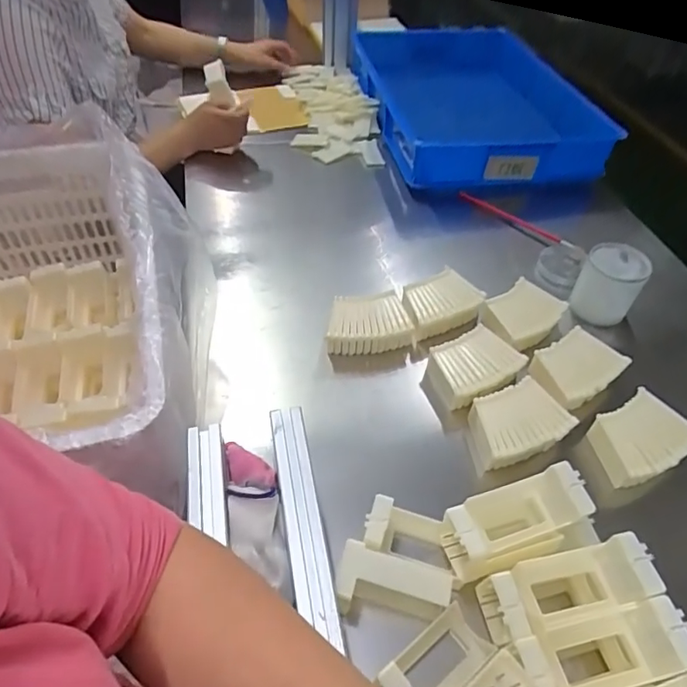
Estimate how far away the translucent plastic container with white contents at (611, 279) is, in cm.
75.7
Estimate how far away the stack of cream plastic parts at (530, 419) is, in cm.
61.3
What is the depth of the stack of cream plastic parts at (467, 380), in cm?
67.8
